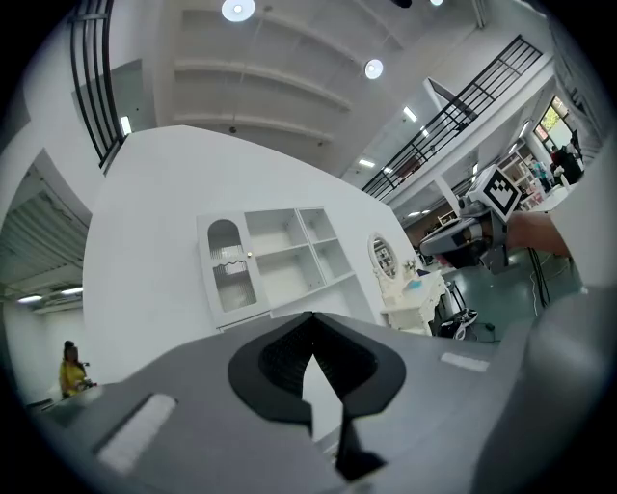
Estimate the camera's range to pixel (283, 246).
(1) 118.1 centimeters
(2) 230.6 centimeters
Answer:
(1)
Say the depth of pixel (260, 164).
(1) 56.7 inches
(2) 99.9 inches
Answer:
(1)
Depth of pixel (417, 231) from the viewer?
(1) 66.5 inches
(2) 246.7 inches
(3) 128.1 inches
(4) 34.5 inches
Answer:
(2)
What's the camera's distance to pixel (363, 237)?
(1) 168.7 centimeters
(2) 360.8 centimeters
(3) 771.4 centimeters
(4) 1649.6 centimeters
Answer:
(1)
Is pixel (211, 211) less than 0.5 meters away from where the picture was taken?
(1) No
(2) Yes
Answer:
(1)
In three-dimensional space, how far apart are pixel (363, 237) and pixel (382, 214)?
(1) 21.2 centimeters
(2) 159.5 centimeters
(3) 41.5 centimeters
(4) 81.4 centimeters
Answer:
(4)
